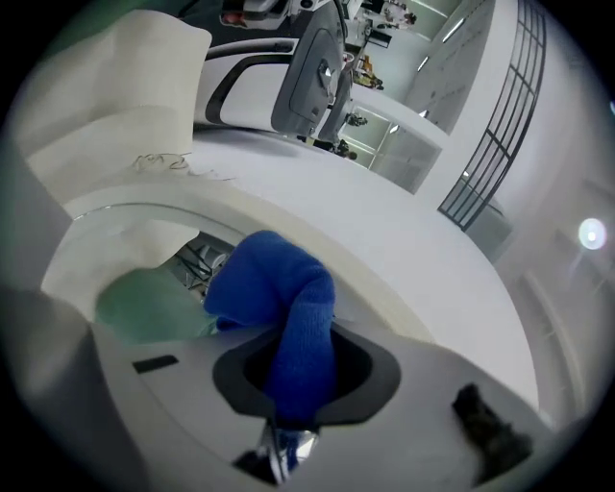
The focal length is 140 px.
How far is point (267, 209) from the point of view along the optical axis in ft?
0.589

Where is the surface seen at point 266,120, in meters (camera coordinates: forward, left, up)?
(0.470, 0.173, 0.514)

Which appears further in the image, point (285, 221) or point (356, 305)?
point (285, 221)

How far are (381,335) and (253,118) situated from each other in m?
0.759

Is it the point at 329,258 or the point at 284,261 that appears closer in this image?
the point at 284,261

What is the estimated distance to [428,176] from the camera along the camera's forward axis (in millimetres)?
1594

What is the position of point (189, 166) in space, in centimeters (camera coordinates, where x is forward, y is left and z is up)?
(22.5, 24.4, 16.4)

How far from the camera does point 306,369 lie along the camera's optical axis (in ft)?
0.211

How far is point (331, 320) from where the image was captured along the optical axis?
88mm

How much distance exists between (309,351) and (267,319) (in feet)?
0.140

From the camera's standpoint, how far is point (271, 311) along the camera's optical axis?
10.0cm

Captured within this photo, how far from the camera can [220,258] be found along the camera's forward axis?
3.697 ft

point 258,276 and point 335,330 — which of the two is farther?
point 258,276

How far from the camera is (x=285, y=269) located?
106 mm

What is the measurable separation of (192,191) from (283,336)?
211 mm

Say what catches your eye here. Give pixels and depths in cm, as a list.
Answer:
- cloth (287, 298): 10.2 cm

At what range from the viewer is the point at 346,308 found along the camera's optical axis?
0.136m

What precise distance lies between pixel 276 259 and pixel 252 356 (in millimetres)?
67
